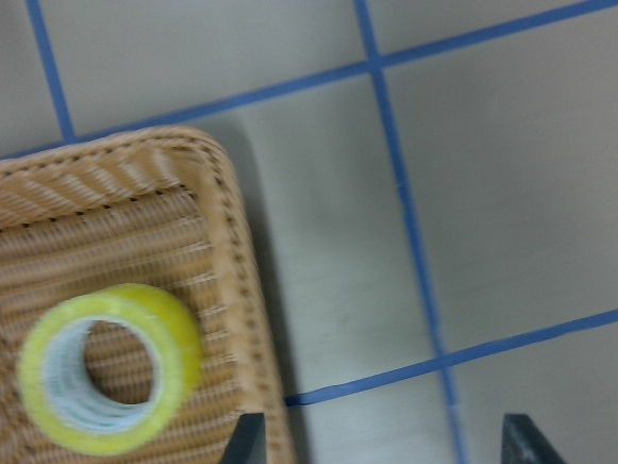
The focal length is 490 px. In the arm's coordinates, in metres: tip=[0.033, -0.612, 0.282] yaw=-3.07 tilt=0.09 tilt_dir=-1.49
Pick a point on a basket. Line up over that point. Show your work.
Basket: pixel (140, 206)
Spot straight below the gripper: (361, 320)
Gap right in the picture ≈ -0.171 m
Gap up in the picture ≈ 0.095 m
Picture right, in the arm's axes = (cos(yaw), sin(yaw)) = (cos(-3.07), sin(-3.07)) = (-0.997, -0.072)
Picture up, in the arm's axes = (-sin(yaw), cos(yaw)) = (0.072, -0.997)
Move = gap right × picture right + gap up × picture up = -0.171 × (-0.997, -0.072) + 0.095 × (0.072, -0.997) = (0.177, -0.082) m
Target = tip + move = (0.033, -0.612) + (0.177, -0.082) = (0.210, -0.694) m
Length of the move = √(0.177² + (-0.082)²) = 0.195 m
Lined up already (within 0.02 m)? 0.195 ≥ 0.02, so no
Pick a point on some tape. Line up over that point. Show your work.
Tape: pixel (83, 420)
Spot straight below the gripper: (361, 320)
Gap right in the picture ≈ -0.200 m
Gap up in the picture ≈ -0.059 m
Picture right, in the arm's axes = (cos(yaw), sin(yaw)) = (cos(-3.07), sin(-3.07)) = (-0.997, -0.072)
Picture up, in the arm's axes = (-sin(yaw), cos(yaw)) = (0.072, -0.997)
Move = gap right × picture right + gap up × picture up = -0.200 × (-0.997, -0.072) + (-0.059) × (0.072, -0.997) = (0.195, 0.073) m
Target = tip + move = (0.033, -0.612) + (0.195, 0.073) = (0.228, -0.539) m
Length of the move = √(0.195² + 0.073²) = 0.208 m
Lined up already (within 0.02 m)? 0.208 ≥ 0.02, so no
